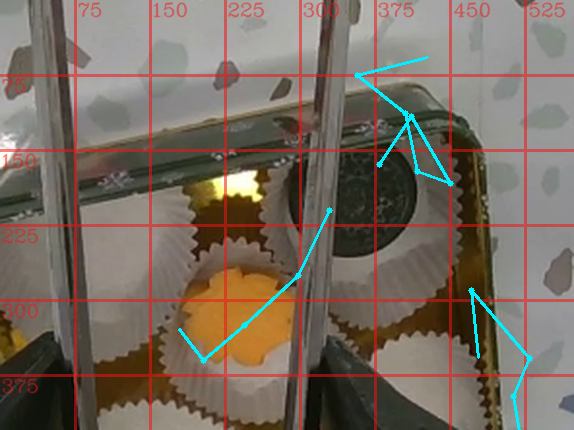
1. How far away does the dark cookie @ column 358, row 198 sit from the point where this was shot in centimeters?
27.1 centimetres
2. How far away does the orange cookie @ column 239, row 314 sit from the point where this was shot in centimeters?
28.3 centimetres
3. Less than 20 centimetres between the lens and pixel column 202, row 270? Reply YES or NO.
NO
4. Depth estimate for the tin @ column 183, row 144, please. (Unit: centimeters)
25.3 centimetres
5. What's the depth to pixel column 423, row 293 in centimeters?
28.2 centimetres
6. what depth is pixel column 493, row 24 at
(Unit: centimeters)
27.1 centimetres
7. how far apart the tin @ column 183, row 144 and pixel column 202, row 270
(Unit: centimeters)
4.6 centimetres
